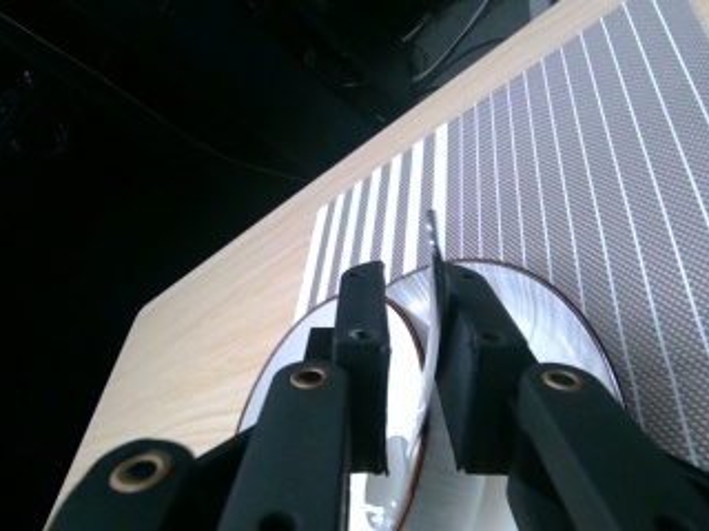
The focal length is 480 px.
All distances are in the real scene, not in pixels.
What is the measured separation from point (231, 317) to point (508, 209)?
1.037 ft

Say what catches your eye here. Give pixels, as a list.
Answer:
- handle [433, 332]

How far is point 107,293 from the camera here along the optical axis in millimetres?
1371

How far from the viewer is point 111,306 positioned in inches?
53.92

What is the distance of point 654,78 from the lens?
0.232 meters

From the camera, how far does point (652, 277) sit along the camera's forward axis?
0.612 feet

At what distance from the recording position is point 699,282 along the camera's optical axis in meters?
0.173

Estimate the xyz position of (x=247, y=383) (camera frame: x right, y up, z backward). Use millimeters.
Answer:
(-88, -97, -396)

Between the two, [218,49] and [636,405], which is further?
[218,49]

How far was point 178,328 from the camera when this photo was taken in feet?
1.977

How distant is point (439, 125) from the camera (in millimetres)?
363

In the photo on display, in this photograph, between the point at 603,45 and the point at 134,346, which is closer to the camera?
the point at 603,45

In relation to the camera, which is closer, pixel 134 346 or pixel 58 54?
pixel 134 346

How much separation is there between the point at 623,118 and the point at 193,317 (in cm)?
48.7

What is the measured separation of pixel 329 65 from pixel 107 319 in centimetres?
112.9

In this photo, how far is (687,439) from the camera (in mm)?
154

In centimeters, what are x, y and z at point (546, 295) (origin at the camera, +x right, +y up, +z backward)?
(7.4, -1.1, -18.4)

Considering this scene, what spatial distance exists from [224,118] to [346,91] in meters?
0.459
